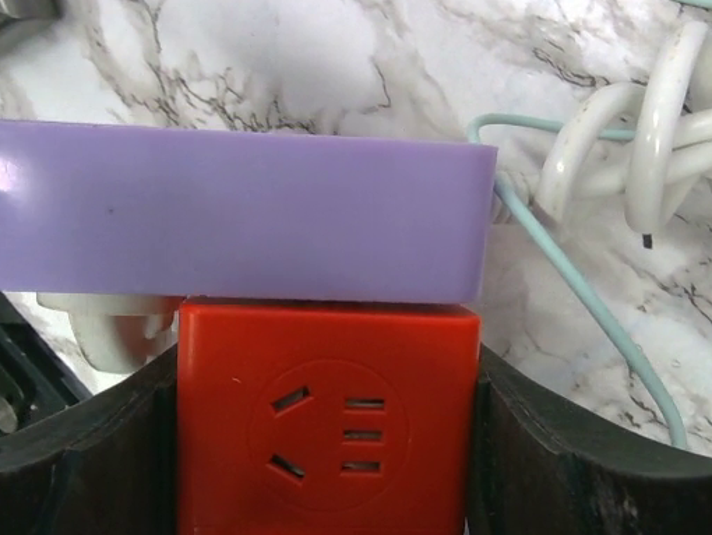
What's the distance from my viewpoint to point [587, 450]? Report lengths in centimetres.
7.1 cm, roughly.

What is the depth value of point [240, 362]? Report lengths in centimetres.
Around 10.2 cm.

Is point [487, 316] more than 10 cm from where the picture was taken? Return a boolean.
true

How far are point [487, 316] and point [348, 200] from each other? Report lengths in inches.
Roughly 4.5 in.

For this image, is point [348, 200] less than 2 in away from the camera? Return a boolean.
false

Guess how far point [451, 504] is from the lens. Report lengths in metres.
I'd estimate 0.105 m.

